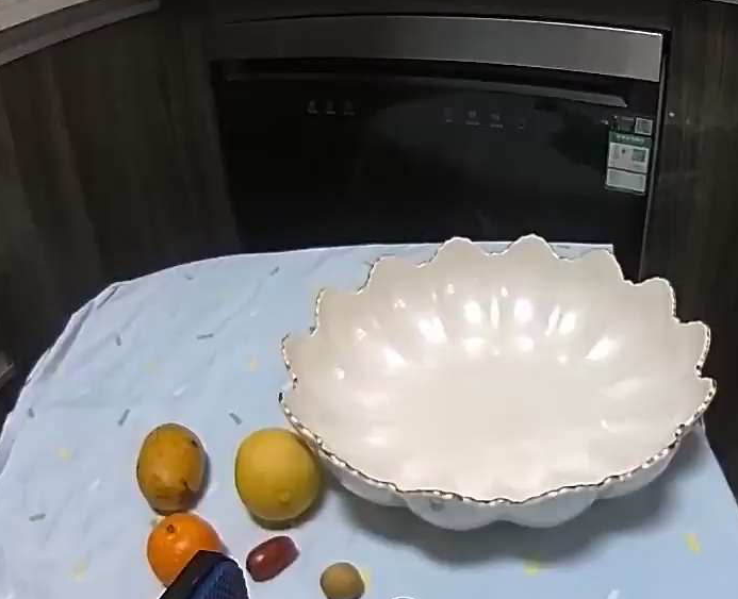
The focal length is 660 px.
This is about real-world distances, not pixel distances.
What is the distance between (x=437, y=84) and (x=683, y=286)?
0.354 metres

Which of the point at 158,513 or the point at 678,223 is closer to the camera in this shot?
the point at 158,513

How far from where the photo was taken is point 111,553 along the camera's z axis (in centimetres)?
38.8

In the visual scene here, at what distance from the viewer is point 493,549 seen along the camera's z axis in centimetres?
35.7

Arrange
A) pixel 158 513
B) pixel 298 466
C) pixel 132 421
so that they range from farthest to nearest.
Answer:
pixel 132 421, pixel 158 513, pixel 298 466

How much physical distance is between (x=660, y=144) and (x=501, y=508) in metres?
0.449

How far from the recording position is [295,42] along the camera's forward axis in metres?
0.765

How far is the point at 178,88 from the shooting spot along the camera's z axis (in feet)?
2.859

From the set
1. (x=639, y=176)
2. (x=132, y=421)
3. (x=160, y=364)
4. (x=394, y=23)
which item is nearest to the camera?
(x=132, y=421)

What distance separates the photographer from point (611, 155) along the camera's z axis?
634 mm

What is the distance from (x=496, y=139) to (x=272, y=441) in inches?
17.50

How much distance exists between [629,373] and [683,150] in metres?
0.281

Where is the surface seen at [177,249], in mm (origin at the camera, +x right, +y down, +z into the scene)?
(-286, -77, 945)

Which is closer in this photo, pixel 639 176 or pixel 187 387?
pixel 187 387

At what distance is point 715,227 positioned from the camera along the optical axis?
610mm

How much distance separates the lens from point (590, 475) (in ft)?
1.244

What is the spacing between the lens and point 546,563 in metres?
0.341

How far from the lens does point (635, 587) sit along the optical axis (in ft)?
1.033

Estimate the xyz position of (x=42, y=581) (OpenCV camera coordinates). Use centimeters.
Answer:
(-22.9, 17.6, 37.1)

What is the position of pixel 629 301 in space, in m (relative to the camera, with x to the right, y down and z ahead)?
(0.196, 0.000, 0.468)

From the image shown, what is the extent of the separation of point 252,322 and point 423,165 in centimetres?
29.8

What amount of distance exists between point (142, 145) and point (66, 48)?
18.5 cm

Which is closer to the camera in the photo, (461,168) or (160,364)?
(160,364)
